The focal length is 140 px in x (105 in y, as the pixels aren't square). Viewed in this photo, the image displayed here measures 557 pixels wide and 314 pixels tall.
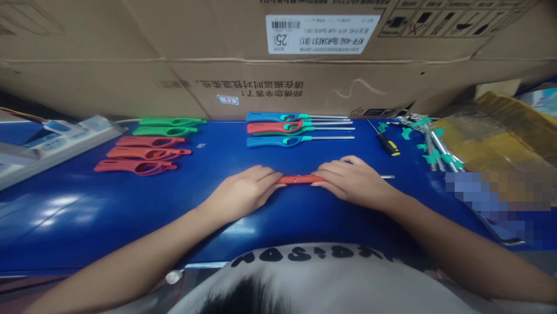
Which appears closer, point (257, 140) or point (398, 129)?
point (257, 140)

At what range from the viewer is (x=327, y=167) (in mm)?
250

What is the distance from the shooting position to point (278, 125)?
1.095 feet

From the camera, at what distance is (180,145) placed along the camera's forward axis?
33.0cm

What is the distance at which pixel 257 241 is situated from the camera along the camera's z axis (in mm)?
241

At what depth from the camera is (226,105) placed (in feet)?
1.091

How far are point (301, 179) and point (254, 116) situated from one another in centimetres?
23.1

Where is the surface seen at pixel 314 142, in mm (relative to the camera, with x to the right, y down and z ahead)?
(76, -48, 344)

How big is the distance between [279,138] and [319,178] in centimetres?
15.8

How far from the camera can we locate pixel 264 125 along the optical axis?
13.08 inches

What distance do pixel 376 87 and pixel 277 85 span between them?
7.93 inches

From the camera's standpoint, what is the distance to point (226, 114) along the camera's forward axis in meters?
0.362

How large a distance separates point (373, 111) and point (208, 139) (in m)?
0.433

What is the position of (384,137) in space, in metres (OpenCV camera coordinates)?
(0.249, -0.064, 0.345)

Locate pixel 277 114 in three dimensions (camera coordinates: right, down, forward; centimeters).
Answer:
(-1.5, -14.0, 35.1)

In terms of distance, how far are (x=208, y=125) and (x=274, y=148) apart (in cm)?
20.0

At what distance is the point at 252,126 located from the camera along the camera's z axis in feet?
1.076

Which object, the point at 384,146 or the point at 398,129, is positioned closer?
the point at 384,146

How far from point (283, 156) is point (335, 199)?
16.0 centimetres

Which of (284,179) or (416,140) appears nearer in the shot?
(284,179)

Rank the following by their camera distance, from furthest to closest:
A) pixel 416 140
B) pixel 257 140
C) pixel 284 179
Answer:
pixel 416 140, pixel 257 140, pixel 284 179

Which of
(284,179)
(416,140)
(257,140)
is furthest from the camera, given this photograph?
(416,140)

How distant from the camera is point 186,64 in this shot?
0.772 feet
